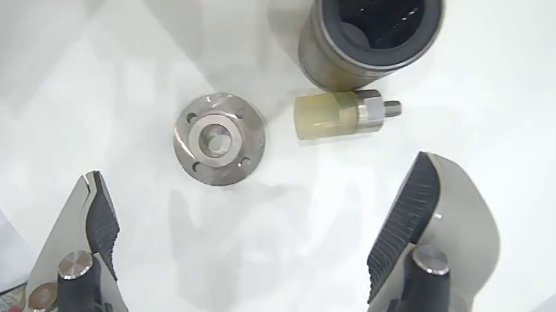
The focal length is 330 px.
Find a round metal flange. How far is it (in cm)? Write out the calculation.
Pixel: (219, 134)
Opposite edges: (219, 92), (219, 185)
Span in pixels = 185 - 92 = 93 px
True span ≈ 5.9 cm
Distance from the camera = focal length · true span / span in pixels = 330 · 5.9 / 93 = 20.9 cm
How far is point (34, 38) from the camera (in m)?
0.218
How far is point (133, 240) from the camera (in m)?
0.223
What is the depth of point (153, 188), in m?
0.220
